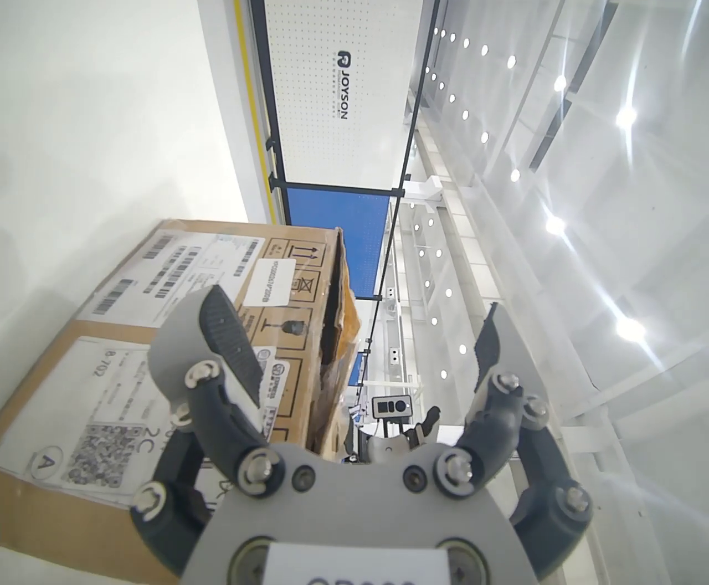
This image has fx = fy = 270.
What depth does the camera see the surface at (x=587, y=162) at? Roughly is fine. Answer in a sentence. The range from the camera to the surface at (x=587, y=162) is 4.02 m.
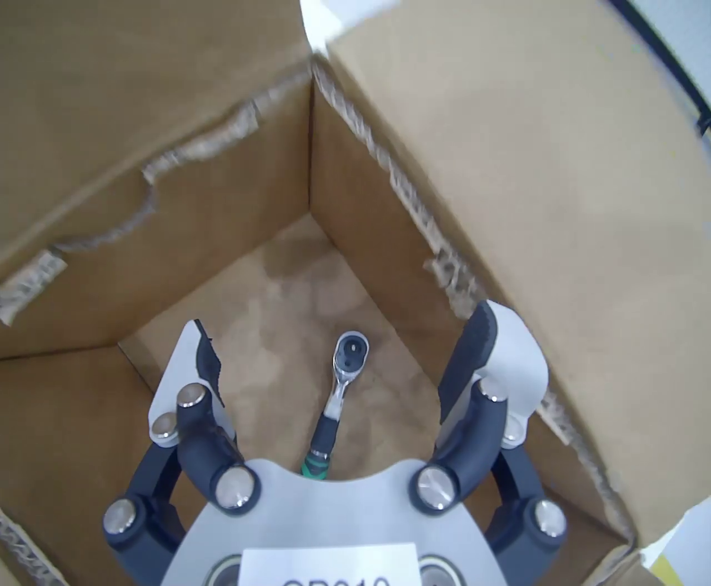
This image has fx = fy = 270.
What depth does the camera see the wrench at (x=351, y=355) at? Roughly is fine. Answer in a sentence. The range from the camera to the wrench at (x=351, y=355) is 0.24 m.
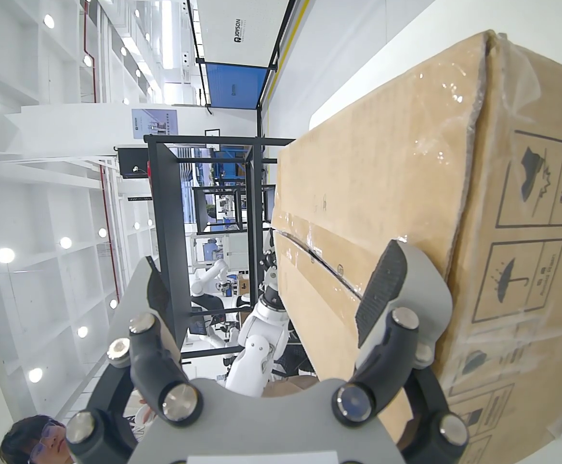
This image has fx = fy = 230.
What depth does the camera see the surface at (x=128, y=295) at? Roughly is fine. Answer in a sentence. The range from the camera to the surface at (x=128, y=295) is 0.09 m.
